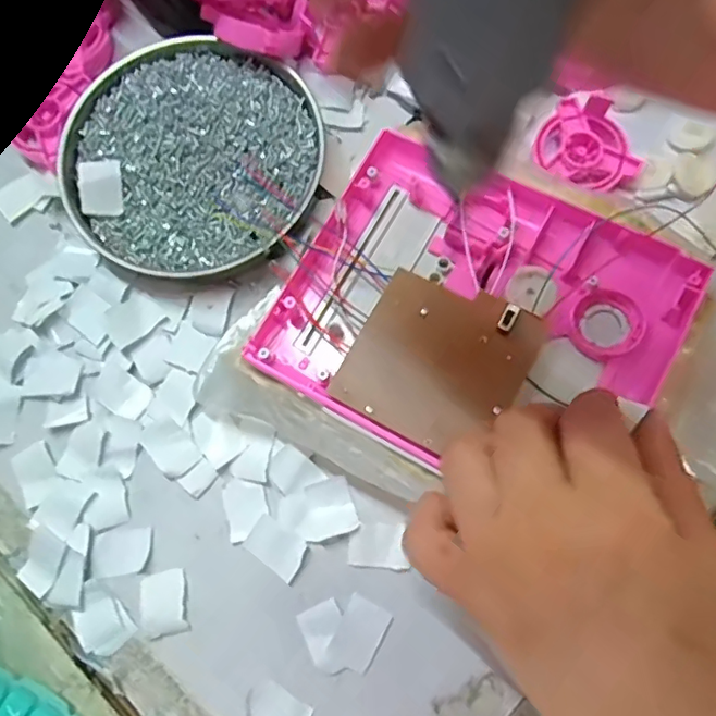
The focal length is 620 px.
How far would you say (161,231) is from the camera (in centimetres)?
32.5

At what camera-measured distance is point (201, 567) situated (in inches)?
11.46

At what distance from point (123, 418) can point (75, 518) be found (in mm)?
52

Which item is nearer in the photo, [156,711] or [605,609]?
[605,609]

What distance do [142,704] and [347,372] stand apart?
0.584 ft

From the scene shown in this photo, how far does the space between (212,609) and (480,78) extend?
0.828 feet

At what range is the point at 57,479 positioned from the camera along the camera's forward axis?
30.3 centimetres

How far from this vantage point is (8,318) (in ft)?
1.08

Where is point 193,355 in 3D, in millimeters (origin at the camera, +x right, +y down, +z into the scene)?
(-84, -1, 313)

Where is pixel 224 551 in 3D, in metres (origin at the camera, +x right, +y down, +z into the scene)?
(-0.063, 0.091, 0.291)

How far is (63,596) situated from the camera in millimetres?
287

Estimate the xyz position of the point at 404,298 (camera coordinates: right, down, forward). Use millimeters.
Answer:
(21, -27, 277)

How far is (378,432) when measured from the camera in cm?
26.1

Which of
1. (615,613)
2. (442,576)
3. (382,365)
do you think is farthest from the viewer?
(382,365)

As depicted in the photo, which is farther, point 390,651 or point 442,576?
point 390,651

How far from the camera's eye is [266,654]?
28.0 centimetres

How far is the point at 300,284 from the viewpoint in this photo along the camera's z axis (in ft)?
0.94

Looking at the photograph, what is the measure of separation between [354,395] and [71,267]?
0.17 metres

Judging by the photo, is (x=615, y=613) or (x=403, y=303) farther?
(x=403, y=303)

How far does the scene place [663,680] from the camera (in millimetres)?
178

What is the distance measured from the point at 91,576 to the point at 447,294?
0.692 feet

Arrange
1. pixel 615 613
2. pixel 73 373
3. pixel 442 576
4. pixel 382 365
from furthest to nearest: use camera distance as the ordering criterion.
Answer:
pixel 73 373 > pixel 382 365 > pixel 442 576 > pixel 615 613

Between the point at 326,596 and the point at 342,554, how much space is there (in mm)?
20
